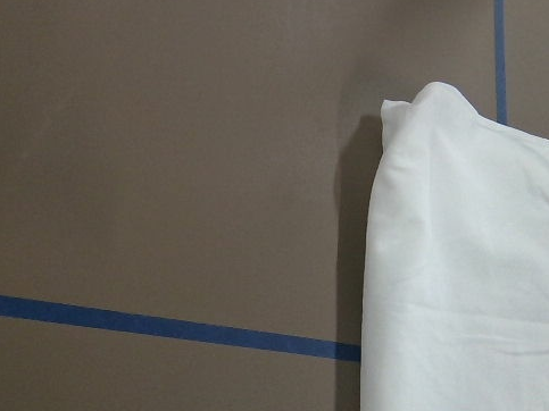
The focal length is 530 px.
How far would I have to move to get from the surface at (474, 307) to the surface at (289, 135) in a straight line?
[A] 39 mm
[B] 81 mm
[C] 19 mm
[D] 168 mm
D
Is the surface at (289, 135) or is the surface at (531, 191) the farther one from the camera?
[A] the surface at (289, 135)
[B] the surface at (531, 191)
B
What's the depth of the surface at (339, 78) in this frame?
[A] 738 mm
[B] 371 mm
B
Report the depth value at the surface at (508, 254).
[A] 380 mm
[B] 633 mm
A
From the camera, how far is the surface at (474, 307)?
[A] 360 mm
[B] 658 mm
[C] 197 mm
[D] 108 mm
A
Say the depth of the surface at (358, 178).
[A] 604 mm
[B] 357 mm
B
Need depth of the surface at (164, 243) from the camera.
[A] 299 mm
[B] 462 mm
A
